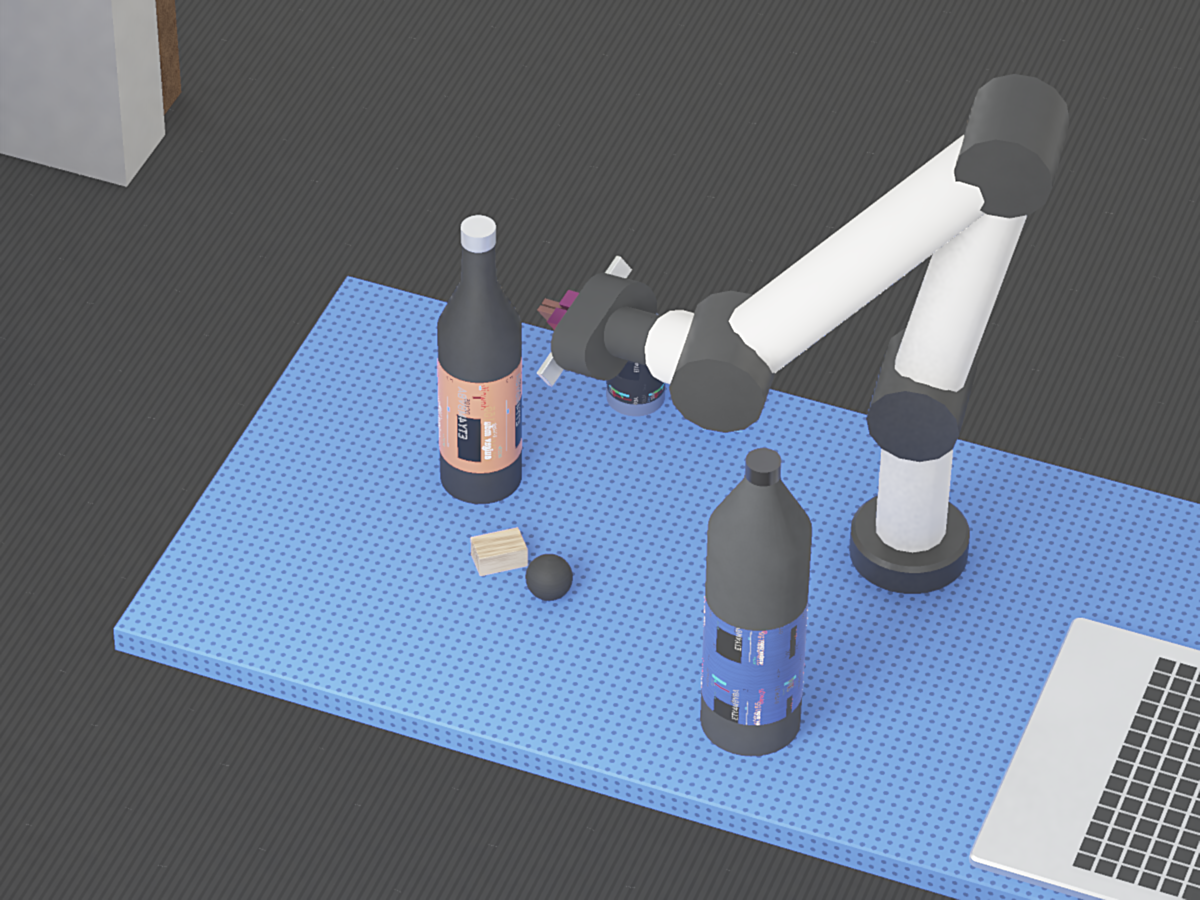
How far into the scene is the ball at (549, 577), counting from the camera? 12.6 feet
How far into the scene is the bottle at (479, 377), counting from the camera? 12.7 feet
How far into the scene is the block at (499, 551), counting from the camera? 12.8 feet
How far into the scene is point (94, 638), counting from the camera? 16.7 feet
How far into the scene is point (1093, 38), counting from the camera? 19.5 feet
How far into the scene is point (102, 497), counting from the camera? 17.3 feet
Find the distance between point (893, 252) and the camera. 11.8 feet
